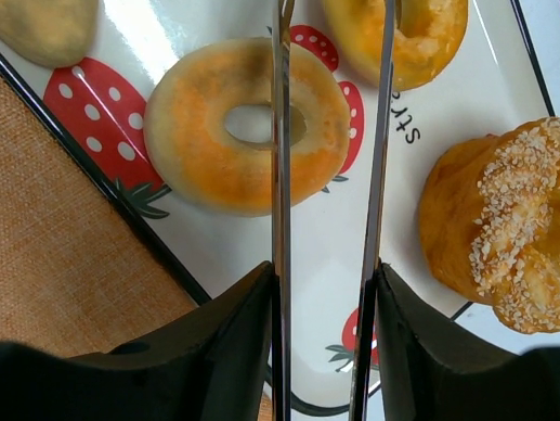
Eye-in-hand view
Input: From the wrist camera view, how far is the strawberry-printed tray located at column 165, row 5 from the fingertips? Use centimetres.
Output: ~15.1 centimetres.
